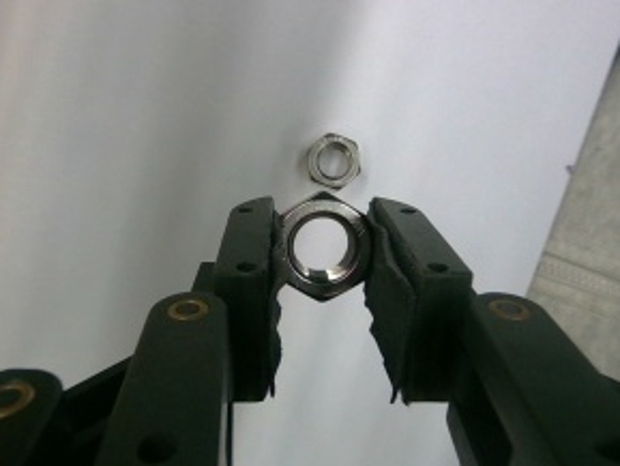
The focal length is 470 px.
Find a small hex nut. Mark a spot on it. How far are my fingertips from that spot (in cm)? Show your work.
Where the fingertips would meet: pixel (334, 284), depth ≈ 11.2 cm
Small hex nut: pixel (337, 142), depth ≈ 19.0 cm
Ahead = object depth - fingertip depth = 19.0 - 11.2 = 7.8 cm
Right of the fingertips ≈ 0.9 cm
Down from the fingertips ≈ -5.3 cm
Distance = √(ahead² + right² + down²) = √(7.8² + 0.9² + (-5.3)²) = 9.5 cm
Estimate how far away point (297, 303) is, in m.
0.206
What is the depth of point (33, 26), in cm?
19.9
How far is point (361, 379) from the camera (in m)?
0.208
